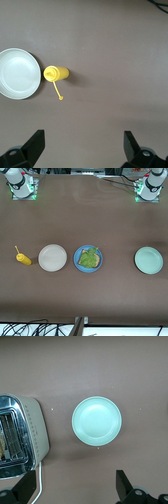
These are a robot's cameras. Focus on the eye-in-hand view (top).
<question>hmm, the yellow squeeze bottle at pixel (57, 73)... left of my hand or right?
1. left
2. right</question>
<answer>1</answer>
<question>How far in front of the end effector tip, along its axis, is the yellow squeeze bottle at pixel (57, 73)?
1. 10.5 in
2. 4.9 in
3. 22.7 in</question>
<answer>1</answer>
